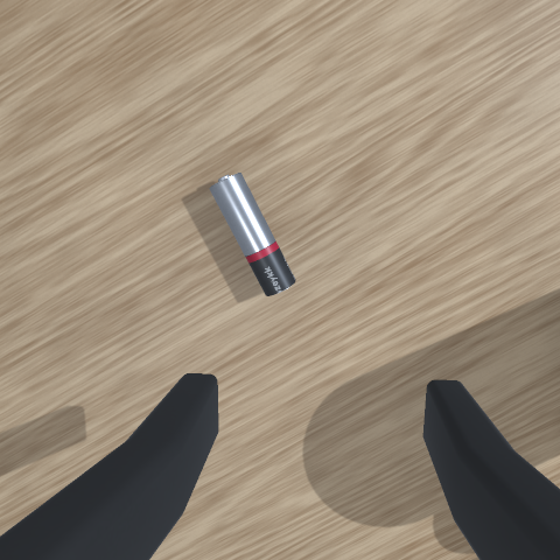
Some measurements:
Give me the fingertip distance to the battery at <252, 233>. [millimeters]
99 mm
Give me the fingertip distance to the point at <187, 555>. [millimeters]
181 mm
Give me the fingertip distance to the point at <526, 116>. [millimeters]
157 mm
